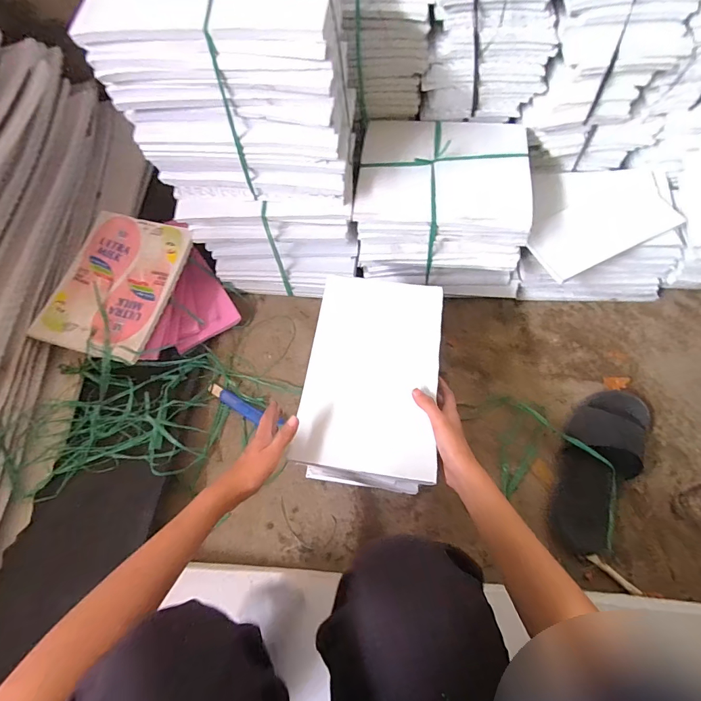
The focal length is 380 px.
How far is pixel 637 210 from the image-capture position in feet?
2.279

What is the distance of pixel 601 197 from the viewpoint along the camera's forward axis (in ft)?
2.326

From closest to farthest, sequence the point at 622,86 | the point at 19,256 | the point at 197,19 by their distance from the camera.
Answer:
the point at 197,19
the point at 622,86
the point at 19,256

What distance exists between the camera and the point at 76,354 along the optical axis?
2.212 feet

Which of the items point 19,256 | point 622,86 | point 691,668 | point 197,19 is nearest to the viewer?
point 197,19

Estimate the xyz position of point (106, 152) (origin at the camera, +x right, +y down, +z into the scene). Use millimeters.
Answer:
(-535, -434, 832)

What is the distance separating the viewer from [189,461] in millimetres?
641

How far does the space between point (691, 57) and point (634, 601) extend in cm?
79.7

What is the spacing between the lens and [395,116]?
684 millimetres

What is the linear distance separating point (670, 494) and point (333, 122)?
77.7cm

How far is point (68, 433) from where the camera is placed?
24.77 inches

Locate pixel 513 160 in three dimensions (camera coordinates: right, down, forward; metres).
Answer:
(0.261, -0.305, 0.609)

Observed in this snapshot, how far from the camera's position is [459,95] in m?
0.628

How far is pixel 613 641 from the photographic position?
22.05 inches

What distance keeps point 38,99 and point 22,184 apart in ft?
0.557

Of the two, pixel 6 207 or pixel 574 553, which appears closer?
pixel 574 553

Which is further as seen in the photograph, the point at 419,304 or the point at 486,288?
the point at 486,288

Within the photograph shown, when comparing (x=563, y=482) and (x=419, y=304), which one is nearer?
(x=419, y=304)

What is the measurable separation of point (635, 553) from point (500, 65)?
78.8cm

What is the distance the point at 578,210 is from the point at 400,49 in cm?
40.8

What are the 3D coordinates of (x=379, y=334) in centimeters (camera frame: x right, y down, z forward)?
(4.1, -2.2, 53.2)

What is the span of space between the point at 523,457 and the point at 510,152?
51.1cm

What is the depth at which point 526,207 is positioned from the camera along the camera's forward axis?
57.8cm
